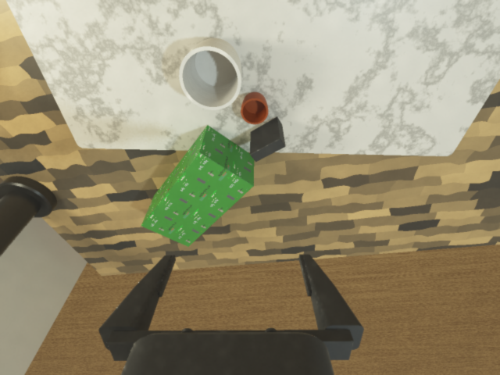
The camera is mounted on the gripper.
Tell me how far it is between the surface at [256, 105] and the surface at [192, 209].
approx. 18.1 cm
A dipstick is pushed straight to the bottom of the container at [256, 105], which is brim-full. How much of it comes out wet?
approx. 2.5 cm
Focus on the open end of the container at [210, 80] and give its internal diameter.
approx. 6.0 cm
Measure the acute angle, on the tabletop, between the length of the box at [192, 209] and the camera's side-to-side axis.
approx. 52 degrees
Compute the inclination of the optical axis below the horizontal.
approx. 49 degrees
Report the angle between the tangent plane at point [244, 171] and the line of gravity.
approx. 0 degrees
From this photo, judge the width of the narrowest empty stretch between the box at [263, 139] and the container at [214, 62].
approx. 7.0 cm
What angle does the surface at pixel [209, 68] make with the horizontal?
approx. 0 degrees
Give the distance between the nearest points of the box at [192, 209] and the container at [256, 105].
approx. 5.1 cm
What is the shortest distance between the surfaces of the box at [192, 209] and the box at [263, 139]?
approx. 2.7 cm
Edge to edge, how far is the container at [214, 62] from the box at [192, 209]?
approx. 5.4 cm
